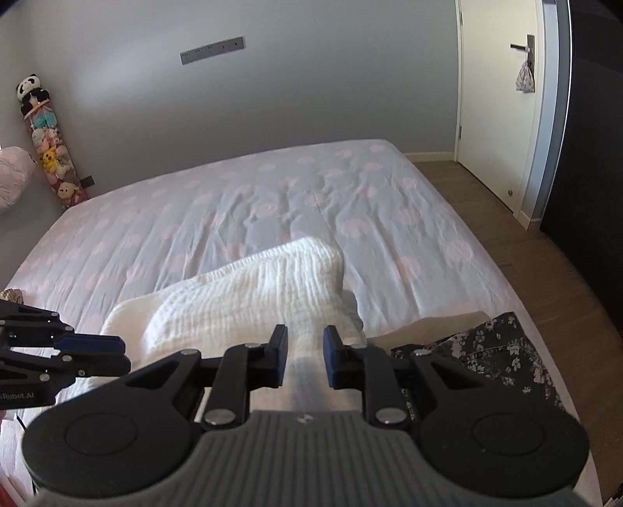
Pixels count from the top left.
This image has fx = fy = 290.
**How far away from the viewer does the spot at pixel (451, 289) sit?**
54.1 cm

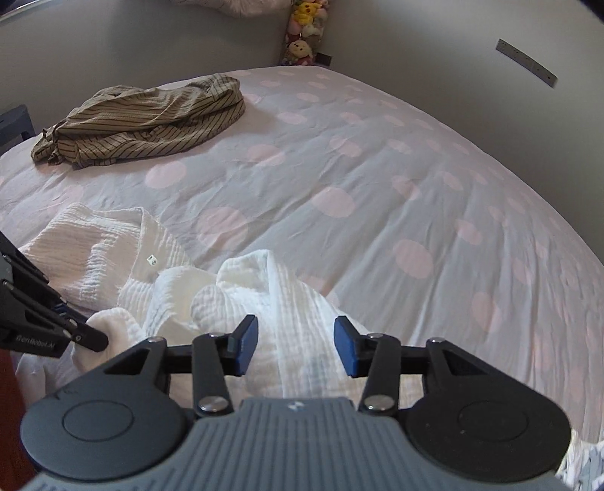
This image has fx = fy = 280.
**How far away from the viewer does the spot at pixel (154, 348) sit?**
8.1 cm

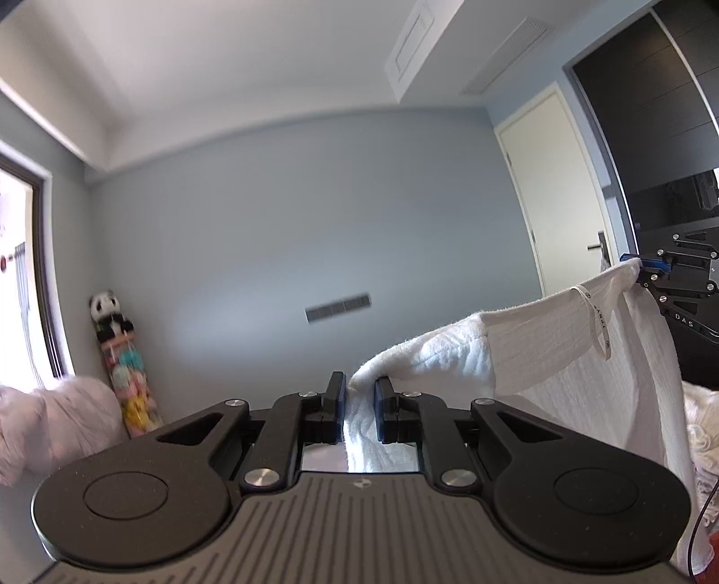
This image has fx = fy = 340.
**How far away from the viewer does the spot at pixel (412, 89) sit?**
208.8 cm

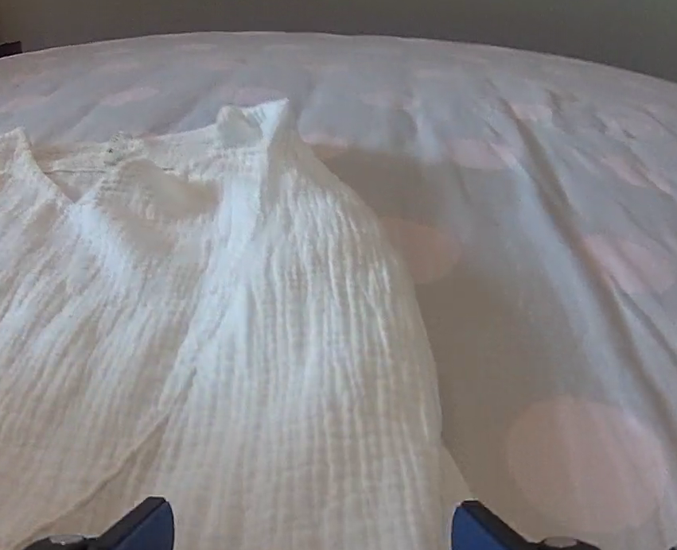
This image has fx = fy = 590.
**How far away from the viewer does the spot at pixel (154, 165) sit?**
41.7 cm

